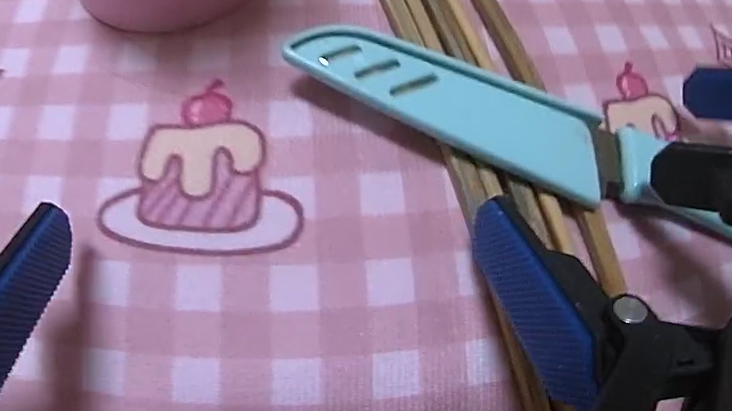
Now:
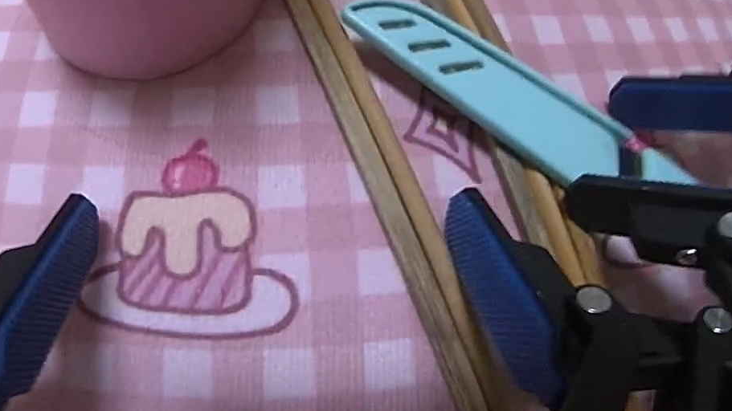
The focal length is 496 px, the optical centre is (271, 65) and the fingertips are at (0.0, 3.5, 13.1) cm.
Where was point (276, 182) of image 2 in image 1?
[285, 115]
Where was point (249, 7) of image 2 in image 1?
out of view
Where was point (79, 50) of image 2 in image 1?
[110, 7]
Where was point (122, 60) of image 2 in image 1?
[148, 14]
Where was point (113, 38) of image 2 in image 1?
out of view
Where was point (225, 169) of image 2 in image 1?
[239, 104]
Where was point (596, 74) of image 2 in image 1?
[586, 28]
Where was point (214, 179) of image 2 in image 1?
[228, 112]
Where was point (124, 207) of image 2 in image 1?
[147, 138]
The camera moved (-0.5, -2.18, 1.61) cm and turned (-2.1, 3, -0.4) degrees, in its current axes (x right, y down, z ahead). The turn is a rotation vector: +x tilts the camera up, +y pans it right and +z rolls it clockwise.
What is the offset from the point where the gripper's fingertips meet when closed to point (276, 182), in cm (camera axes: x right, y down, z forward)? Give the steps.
Same point in image 1: (285, 115)
Lens distortion: small
With the camera's turn undone = (285, 115) rotated by (2.1, -3, 0.4) degrees = (259, 97)
Shift in y = 97 - 182 = -85 px
Pixels from centre = 97 - 65 = 32 px
Depth = (focal length * move down - pixels from centre * move ahead) / shift = (496 * (-2.18) - 32 * 1.61) / (-85) = (-1081.28 - 51.52) / (-85) = -1132.8 / (-85) = 13.3 cm
Right of the camera = (x - centre x) * depth / focal length = (276 - 271) * 13.3 / 496 = 0.1 cm
Down from the camera = (y - centre y) * depth / focal length = (182 - 65) * 13.3 / 496 = 3.1 cm
From the fingertips = (right, down, depth) - fingertips = (0.1, 3.1, 13.3) - (0.0, 3.5, 13.1) = (0.1, -0.4, 0.2) cm
Is that point where the fingertips would close? yes
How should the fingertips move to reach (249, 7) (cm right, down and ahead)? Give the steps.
Same point in image 1: out of view, so can't triangulate
Estimated depth: about 15.0 cm
Right of the camera = (x - centre x) * depth / focal length = (249 - 271) * 15.0 / 496 = -0.7 cm
Down from the camera = (y - centre y) * depth / focal length = (7 - 65) * 15.0 / 496 = -1.8 cm
From the fingertips = (right, down, depth) - fingertips = (-0.7, -1.8, 15.0) - (0.0, 3.5, 13.1) = (-0.7, -5.3, 1.9) cm
Is that point where the fingertips would close? no
